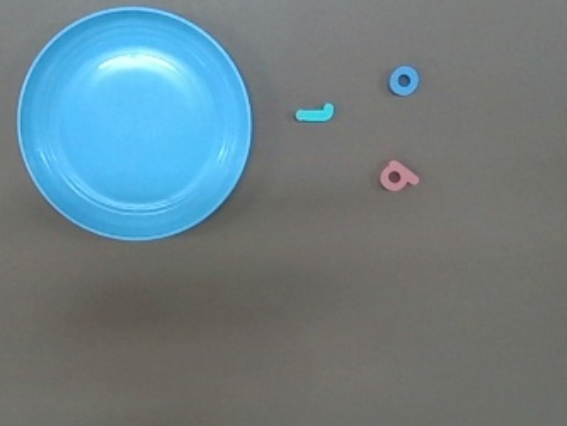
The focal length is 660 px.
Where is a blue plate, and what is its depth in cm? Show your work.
Position in the image: (133, 101)
Edges: (17, 123), (251, 123)
Size in pixels = 251 - 17 = 234 px
True size ≈ 19.7 cm
Depth = focal length * true size / size in pixels = 660 * 19.7 / 234 = 55.6 cm
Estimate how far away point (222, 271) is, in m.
0.61
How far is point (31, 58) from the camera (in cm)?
56.8
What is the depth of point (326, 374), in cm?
63.5
